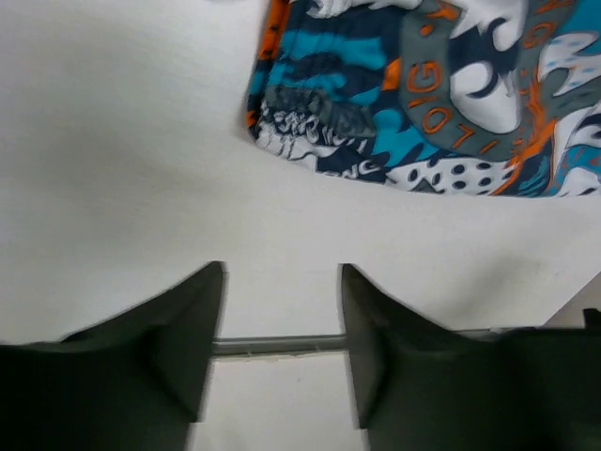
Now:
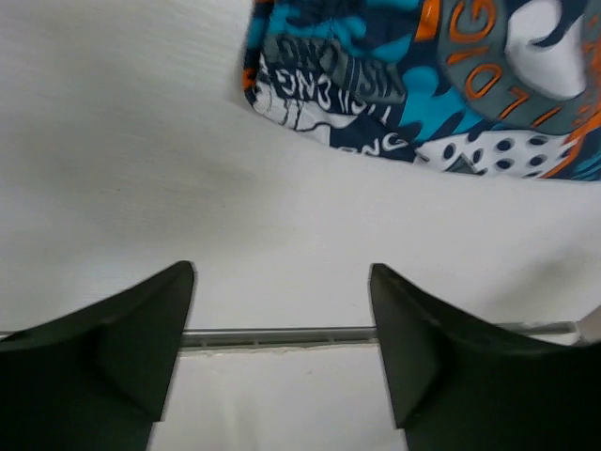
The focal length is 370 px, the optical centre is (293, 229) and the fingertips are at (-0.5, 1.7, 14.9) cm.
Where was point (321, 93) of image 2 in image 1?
[309, 130]
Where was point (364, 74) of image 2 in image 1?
[343, 115]
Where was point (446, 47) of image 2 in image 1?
[406, 95]
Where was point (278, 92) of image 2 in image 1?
[275, 130]
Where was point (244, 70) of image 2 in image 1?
[248, 112]
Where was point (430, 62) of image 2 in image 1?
[394, 106]
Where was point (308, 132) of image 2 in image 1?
[298, 160]
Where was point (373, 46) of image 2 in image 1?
[350, 95]
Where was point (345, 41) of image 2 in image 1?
[328, 91]
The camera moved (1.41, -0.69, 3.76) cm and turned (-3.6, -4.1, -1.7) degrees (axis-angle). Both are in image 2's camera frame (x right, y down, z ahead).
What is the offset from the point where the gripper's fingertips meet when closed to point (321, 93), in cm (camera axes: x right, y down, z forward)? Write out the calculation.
Match in image 1: (309, 130)
Lens distortion: small
Without the rotation = (309, 130) rotated by (3.6, 4.1, 1.7) degrees = (340, 105)
Disparity in x = 340 - 321 = 19 px
Pixels from centre = 340 - 293 = 47 px
Depth = (focal length * move right - pixels from centre * move ahead) / disparity = (370 * 1.41 - 47 * 3.76) / 19 = (521.7 - 176.72) / 19 = 344.98 / 19 = 18.2 cm
Right of the camera = (x - centre x) * depth / focal length = (321 - 293) * 18.2 / 370 = 1.4 cm
Down from the camera = (y - centre y) * depth / focal length = (93 - 229) * 18.2 / 370 = -6.7 cm
From the fingertips = (right, down, depth) - fingertips = (1.4, -6.7, 18.2) - (-0.5, 1.7, 14.9) = (1.9, -8.4, 3.3) cm
Would closing now pinch that exact spot? no
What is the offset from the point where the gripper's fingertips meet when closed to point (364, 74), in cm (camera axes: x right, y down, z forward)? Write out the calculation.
Match in image 1: (343, 115)
Lens distortion: small, but the shift is too small to rely on once the turn is undone
Estimated depth ≈ 18.1 cm
Right of the camera = (x - centre x) * depth / focal length = (364 - 293) * 18.1 / 370 = 3.5 cm
Down from the camera = (y - centre y) * depth / focal length = (74 - 229) * 18.1 / 370 = -7.6 cm
From the fingertips = (right, down, depth) - fingertips = (3.5, -7.6, 18.1) - (-0.5, 1.7, 14.9) = (4.0, -9.3, 3.2) cm
Would closing now pinch that exact spot? no
